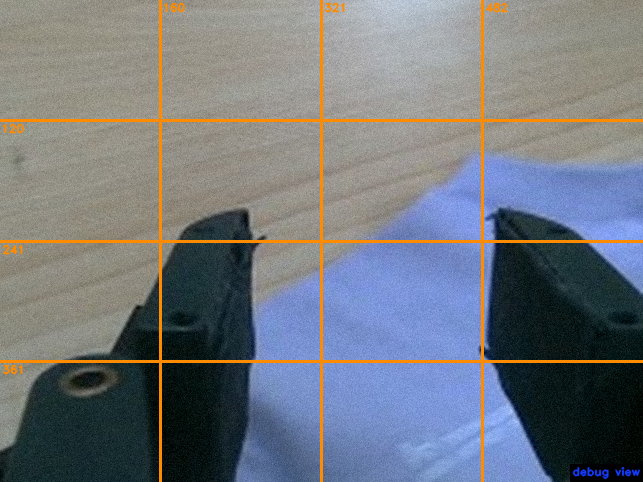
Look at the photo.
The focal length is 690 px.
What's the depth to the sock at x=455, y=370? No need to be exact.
roughly 183 mm
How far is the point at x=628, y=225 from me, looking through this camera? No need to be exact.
roughly 209 mm
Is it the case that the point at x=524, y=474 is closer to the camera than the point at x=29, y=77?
yep
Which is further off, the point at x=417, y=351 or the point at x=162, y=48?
the point at x=162, y=48
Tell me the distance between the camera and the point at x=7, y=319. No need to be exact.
roughly 183 mm
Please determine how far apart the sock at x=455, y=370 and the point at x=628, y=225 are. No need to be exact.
roughly 74 mm
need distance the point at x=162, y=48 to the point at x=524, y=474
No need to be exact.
roughly 183 mm
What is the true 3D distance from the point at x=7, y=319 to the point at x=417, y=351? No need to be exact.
roughly 111 mm
